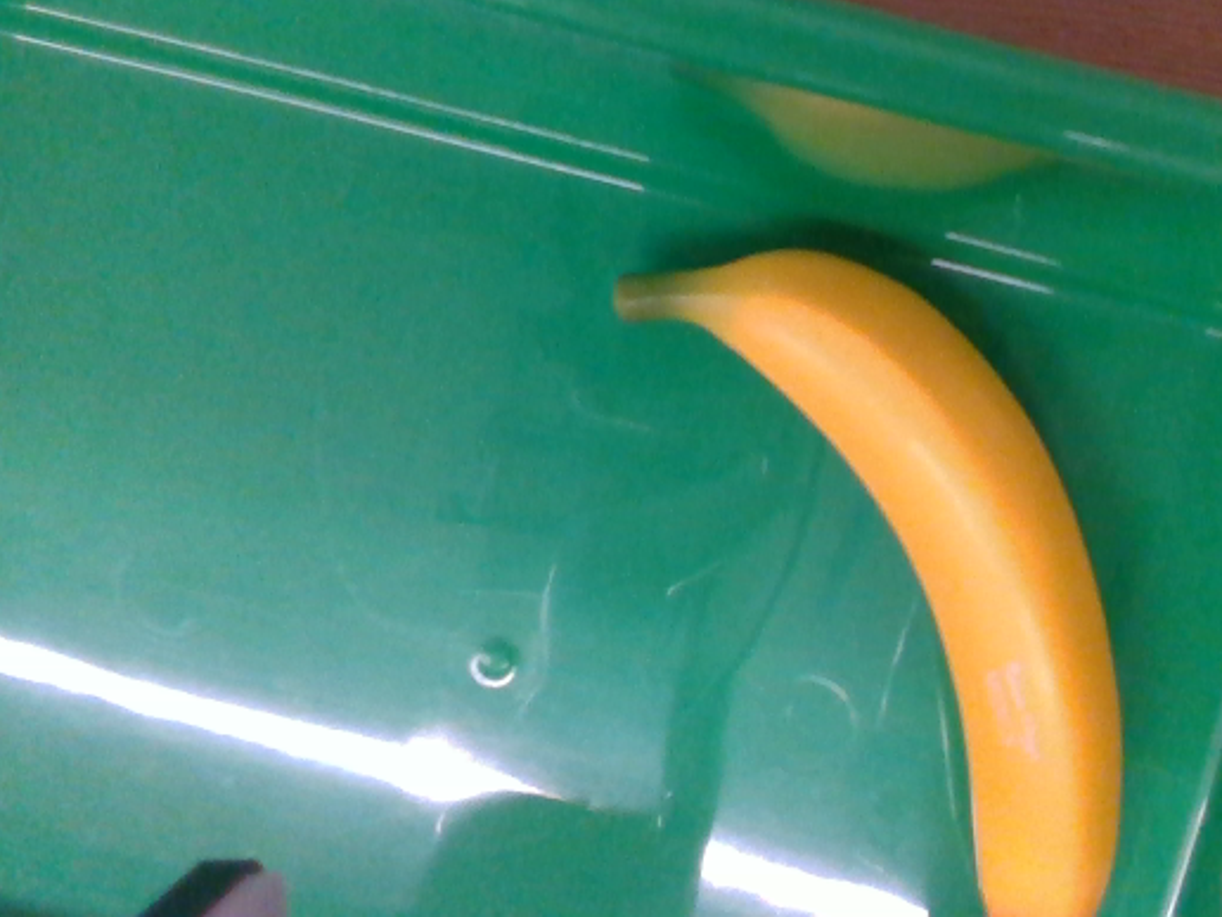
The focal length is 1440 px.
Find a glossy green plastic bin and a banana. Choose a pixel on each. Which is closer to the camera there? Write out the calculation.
Glossy green plastic bin: pixel (432, 586), depth ~ 33.6 cm
Banana: pixel (948, 453), depth ~ 29.7 cm
Compare the depths: 29.7 < 33.6
Answer: banana
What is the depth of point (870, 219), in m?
0.329
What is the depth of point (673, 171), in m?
0.325
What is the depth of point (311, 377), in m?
0.328
